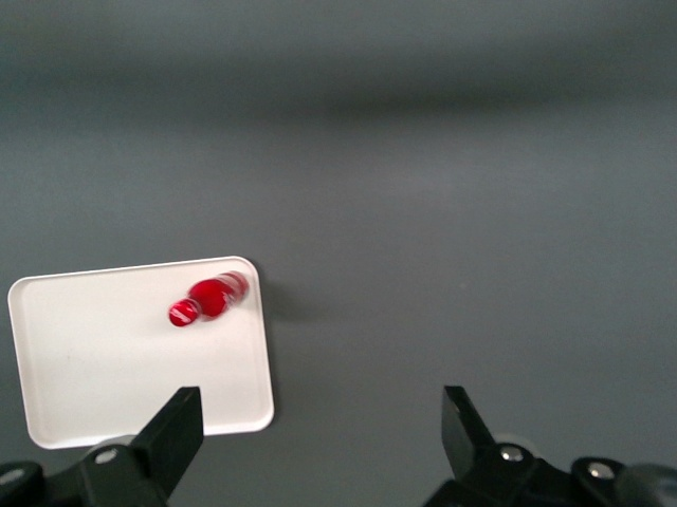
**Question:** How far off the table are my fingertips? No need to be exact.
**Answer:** 455 millimeters

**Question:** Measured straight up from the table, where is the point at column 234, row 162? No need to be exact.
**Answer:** 0 millimeters

